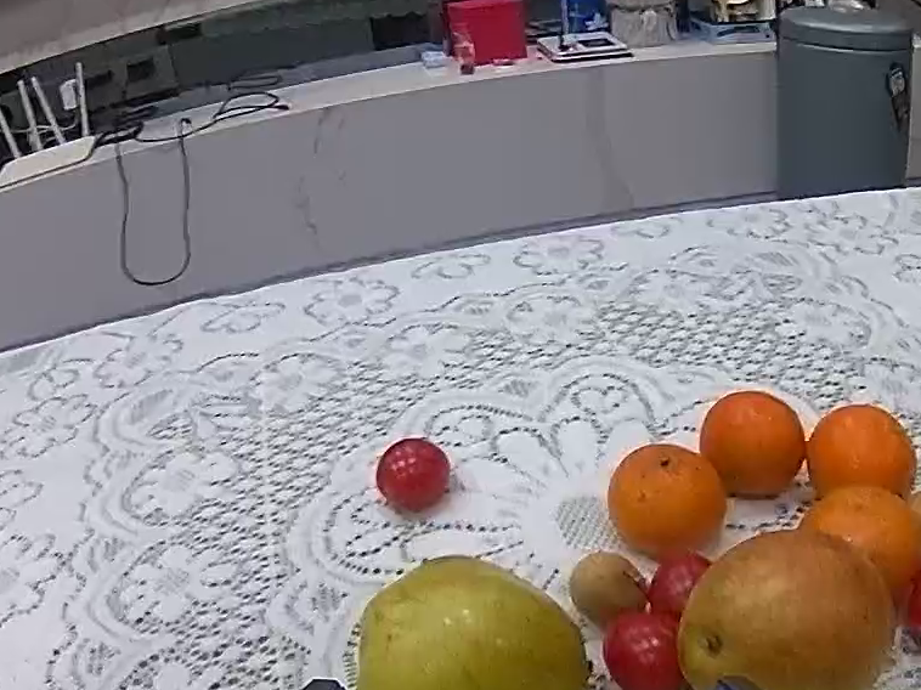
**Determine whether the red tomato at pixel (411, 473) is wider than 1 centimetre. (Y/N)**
Y.

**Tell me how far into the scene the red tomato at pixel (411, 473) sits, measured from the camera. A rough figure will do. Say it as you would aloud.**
Thirty-eight centimetres.

